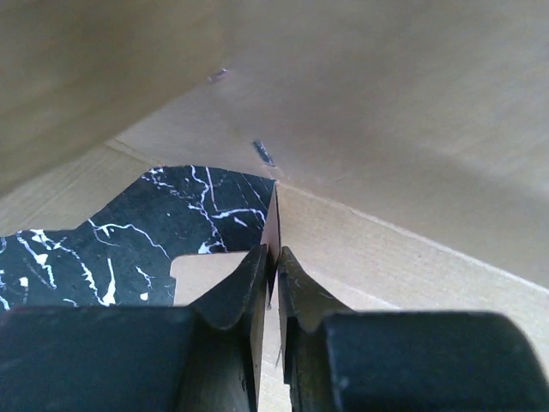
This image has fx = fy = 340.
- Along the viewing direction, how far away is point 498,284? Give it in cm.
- about 22.2 cm
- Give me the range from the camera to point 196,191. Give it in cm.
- about 25.5 cm
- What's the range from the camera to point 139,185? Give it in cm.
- about 25.5 cm
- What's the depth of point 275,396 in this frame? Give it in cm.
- about 23.7 cm
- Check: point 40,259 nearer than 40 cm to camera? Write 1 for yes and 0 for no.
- 1
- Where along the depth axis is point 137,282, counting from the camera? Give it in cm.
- about 25.0 cm
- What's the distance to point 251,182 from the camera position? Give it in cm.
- about 25.6 cm
